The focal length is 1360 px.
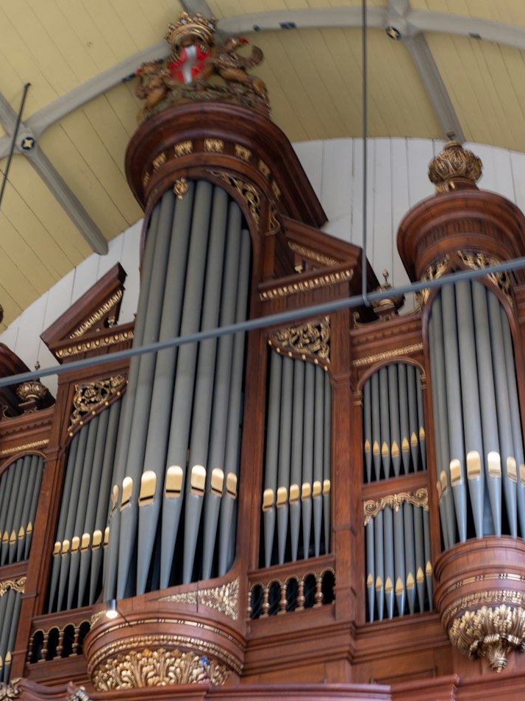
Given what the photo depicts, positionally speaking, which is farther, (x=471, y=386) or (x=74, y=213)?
(x=74, y=213)

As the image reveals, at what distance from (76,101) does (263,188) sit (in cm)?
201

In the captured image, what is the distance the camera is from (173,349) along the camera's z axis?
9243mm

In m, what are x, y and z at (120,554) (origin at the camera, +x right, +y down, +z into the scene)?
(-0.86, 1.24, 8.20)

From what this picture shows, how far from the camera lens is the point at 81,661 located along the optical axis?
8459mm

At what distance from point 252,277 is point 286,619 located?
2881 millimetres

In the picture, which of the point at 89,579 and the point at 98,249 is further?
the point at 98,249

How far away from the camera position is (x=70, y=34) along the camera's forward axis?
1102 centimetres

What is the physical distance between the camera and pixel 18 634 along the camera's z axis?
8.82 metres

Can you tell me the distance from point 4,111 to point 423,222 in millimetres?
3895

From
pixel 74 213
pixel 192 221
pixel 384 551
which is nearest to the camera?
pixel 384 551

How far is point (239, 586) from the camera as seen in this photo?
320 inches

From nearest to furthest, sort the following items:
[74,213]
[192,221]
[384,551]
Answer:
1. [384,551]
2. [192,221]
3. [74,213]

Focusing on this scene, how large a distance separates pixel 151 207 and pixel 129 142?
2.33ft

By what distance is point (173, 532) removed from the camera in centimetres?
819

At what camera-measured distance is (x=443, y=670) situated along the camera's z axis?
757 centimetres

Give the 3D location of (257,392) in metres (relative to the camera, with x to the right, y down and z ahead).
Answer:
(-0.03, 0.29, 9.24)

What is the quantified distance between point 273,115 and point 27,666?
5381mm

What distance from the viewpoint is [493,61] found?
10384 mm

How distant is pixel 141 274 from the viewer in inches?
397

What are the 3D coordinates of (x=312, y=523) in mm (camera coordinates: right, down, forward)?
(310, 1080, 8451)

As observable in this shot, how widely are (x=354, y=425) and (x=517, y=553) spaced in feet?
5.75

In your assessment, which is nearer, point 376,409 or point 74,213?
point 376,409
